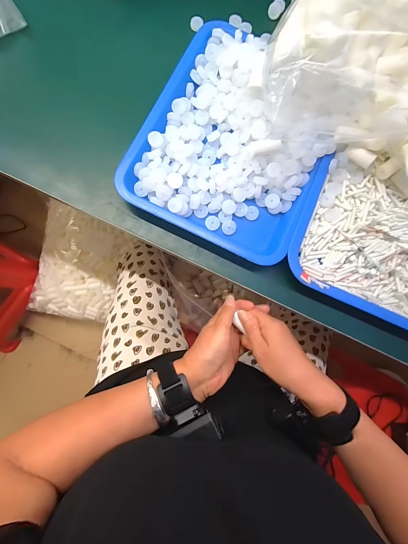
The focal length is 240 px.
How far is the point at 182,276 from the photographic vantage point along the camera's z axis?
802mm

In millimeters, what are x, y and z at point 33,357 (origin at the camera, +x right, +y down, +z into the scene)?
(-727, 365, 1029)

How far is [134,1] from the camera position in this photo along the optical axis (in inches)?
18.63

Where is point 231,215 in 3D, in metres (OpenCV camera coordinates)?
(0.042, -0.084, 0.360)

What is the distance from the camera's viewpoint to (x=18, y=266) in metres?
0.861

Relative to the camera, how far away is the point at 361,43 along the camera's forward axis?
31.4cm

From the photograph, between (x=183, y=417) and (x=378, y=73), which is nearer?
(x=183, y=417)

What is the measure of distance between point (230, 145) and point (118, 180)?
0.177 m

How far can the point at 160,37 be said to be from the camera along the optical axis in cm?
49.0

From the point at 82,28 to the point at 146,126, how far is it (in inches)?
11.75

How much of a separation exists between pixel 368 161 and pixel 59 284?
36.48 inches

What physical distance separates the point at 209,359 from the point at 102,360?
304 mm

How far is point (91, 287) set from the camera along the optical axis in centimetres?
86.4

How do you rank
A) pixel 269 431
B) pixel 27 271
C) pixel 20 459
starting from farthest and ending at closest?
pixel 27 271 > pixel 269 431 > pixel 20 459

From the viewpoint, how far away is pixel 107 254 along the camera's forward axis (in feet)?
2.835

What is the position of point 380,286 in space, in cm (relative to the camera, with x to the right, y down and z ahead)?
(25.8, 2.2, 35.1)

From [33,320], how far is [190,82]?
1.087 metres

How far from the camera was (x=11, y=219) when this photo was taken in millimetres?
1037

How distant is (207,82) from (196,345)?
0.391 metres

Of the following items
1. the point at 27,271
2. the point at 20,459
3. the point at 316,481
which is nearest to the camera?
the point at 20,459

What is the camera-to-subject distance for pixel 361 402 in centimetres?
59.3

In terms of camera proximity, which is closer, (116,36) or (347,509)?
(347,509)

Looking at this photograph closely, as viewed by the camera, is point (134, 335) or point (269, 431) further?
point (134, 335)
